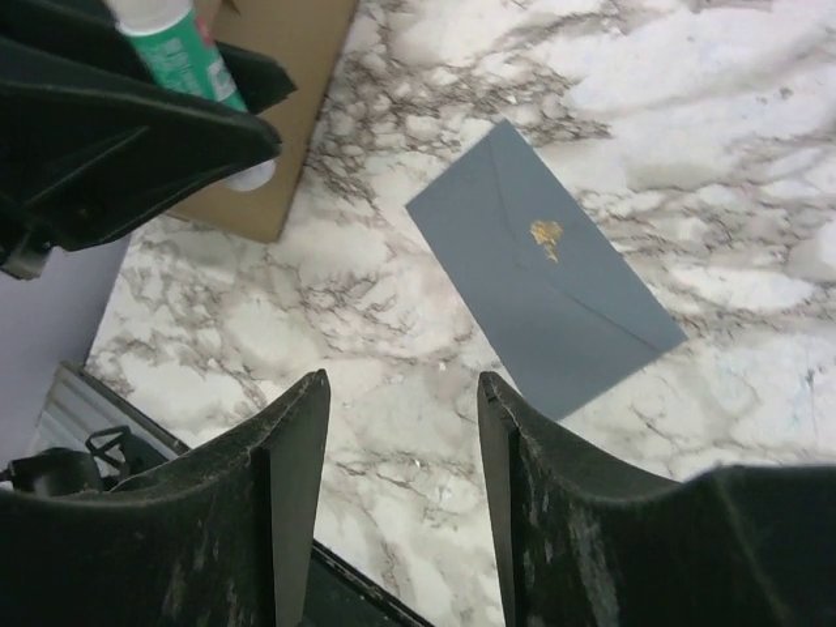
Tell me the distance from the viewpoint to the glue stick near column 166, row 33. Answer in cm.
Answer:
13.2
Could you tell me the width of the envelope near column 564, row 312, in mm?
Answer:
108
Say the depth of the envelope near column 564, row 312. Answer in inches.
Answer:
14.2
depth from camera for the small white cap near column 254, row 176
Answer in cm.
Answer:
17.9
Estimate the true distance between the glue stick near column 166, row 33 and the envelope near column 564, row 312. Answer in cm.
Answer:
29.2
